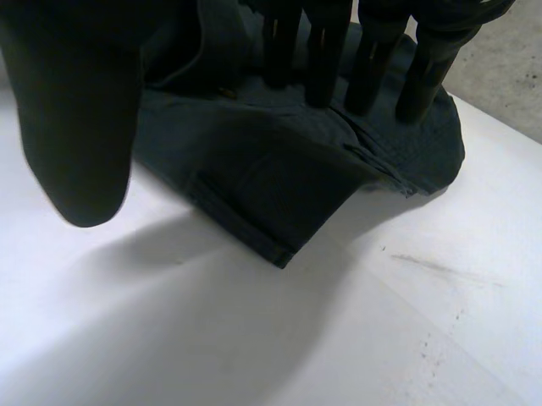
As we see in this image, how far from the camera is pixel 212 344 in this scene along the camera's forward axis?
0.124m

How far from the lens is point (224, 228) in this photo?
166mm

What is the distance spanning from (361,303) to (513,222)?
0.198 metres

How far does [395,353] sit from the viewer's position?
0.471ft

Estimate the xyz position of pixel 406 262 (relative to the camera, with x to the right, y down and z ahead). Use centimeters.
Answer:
(7.9, 3.6, 19.1)

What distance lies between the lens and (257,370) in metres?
0.122

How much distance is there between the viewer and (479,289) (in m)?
0.194

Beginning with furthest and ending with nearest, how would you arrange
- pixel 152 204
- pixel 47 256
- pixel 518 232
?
pixel 518 232 > pixel 152 204 > pixel 47 256

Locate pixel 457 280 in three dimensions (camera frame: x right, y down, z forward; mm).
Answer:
(111, 47, 194)

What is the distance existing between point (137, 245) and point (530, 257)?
0.266 meters

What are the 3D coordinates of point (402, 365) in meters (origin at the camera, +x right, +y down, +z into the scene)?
(0.057, 0.071, 0.141)

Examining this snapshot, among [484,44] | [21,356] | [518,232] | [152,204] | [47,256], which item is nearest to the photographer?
[21,356]

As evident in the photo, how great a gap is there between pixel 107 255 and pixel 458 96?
0.641 meters

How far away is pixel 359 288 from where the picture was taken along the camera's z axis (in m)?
0.165

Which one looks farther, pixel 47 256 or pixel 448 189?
pixel 448 189

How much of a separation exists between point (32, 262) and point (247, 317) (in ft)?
0.286

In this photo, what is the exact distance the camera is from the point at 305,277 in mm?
160

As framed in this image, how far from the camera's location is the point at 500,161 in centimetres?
37.9

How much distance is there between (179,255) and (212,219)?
0.094 feet

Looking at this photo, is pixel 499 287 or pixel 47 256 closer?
pixel 47 256

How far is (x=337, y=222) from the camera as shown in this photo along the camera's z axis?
0.649ft

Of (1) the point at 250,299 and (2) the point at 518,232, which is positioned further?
(2) the point at 518,232
